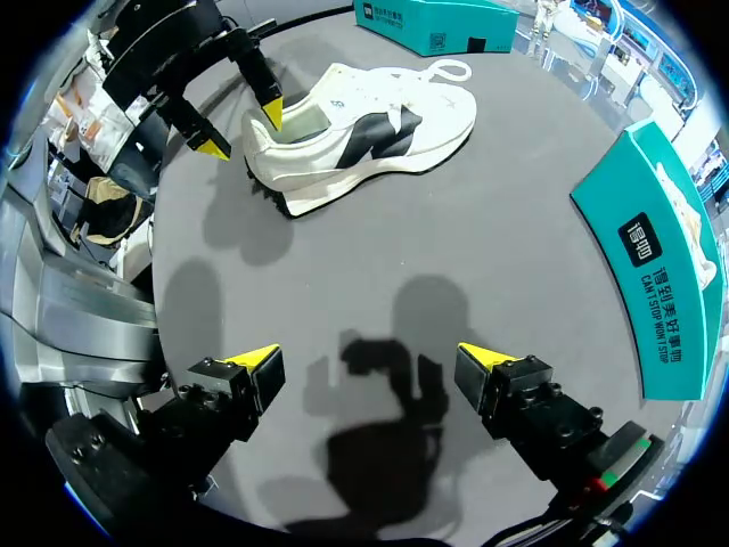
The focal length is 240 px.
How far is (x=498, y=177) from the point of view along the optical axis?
258 millimetres

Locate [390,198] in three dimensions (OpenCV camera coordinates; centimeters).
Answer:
(2.2, -7.1, 26.2)

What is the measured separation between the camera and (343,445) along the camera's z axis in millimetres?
187

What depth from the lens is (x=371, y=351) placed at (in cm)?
21.5

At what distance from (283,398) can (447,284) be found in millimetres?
203

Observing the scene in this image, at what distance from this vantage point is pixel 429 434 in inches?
7.19

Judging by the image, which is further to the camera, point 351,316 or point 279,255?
point 279,255

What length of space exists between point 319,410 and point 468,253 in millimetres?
219

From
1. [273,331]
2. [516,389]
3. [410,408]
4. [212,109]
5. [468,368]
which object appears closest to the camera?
[516,389]

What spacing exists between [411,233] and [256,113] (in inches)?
7.70

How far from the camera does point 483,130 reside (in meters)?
0.28

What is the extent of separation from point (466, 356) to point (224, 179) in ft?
1.24

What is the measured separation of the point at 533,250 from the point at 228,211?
386mm

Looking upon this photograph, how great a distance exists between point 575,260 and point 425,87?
0.27 metres

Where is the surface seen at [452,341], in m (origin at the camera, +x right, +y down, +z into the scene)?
(0.078, 0.074, 0.210)

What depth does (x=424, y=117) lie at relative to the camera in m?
0.23

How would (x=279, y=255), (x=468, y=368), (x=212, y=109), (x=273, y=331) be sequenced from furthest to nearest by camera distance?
(x=212, y=109) > (x=279, y=255) > (x=273, y=331) > (x=468, y=368)

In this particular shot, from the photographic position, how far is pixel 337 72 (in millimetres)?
189

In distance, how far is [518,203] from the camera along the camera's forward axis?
0.804 ft

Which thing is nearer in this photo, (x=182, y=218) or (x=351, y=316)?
(x=351, y=316)

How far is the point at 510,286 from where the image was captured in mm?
218

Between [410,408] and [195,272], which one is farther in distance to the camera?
[195,272]

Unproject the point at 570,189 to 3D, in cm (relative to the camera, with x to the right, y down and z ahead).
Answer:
(28.3, -10.3, 24.3)
